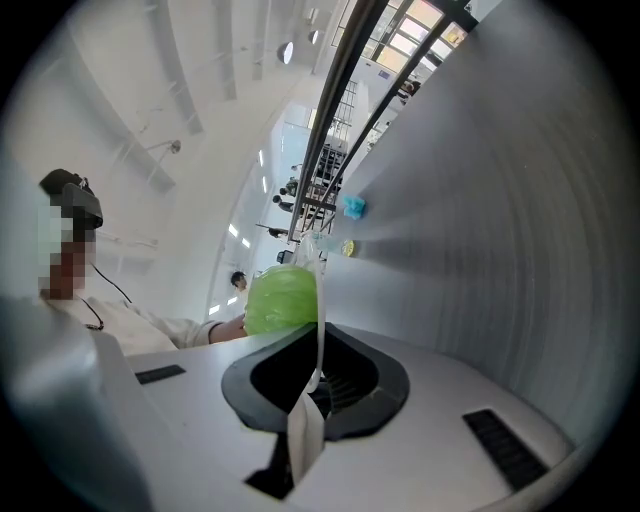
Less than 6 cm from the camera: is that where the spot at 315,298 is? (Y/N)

N.

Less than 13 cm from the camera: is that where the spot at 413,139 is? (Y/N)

N.

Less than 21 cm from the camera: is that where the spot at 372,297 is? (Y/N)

N.

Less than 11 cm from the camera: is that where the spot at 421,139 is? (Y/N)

N.

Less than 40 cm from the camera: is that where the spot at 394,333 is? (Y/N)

Y.

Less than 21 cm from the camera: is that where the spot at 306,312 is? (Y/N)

Y.

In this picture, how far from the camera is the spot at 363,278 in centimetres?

Approx. 44.5 cm.

